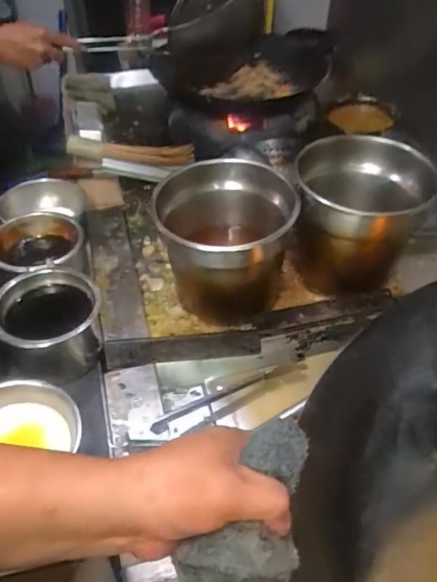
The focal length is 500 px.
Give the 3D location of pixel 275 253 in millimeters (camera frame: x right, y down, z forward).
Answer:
(86, -58, 752)

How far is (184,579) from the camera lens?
30.7cm

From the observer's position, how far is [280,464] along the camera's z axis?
32.8 centimetres

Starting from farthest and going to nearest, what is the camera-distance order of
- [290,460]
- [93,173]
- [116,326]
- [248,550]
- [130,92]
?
[130,92]
[93,173]
[116,326]
[290,460]
[248,550]

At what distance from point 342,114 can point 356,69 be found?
22.90 inches

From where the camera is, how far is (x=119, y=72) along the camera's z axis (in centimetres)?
164.1

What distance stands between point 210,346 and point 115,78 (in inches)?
46.75

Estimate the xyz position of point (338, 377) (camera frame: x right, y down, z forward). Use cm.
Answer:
(10.9, 7.8, 45.0)

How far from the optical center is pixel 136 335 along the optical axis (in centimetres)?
84.6

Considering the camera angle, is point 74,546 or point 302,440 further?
point 302,440

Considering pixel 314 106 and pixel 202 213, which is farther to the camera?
pixel 314 106

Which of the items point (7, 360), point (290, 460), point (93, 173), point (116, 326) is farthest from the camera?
point (93, 173)

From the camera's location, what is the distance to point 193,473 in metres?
0.302

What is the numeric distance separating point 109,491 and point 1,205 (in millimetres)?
876

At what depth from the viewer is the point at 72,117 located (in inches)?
56.74

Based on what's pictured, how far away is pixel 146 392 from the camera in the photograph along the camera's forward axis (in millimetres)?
768

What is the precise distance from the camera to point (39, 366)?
0.747m

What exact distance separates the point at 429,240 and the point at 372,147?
0.272m

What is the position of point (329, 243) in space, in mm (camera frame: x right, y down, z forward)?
(188, -81, 835)

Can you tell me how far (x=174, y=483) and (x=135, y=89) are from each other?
165.1cm

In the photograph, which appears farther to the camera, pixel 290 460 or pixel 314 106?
pixel 314 106

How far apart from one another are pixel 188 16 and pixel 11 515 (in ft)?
3.267

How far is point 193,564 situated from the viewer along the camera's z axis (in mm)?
301
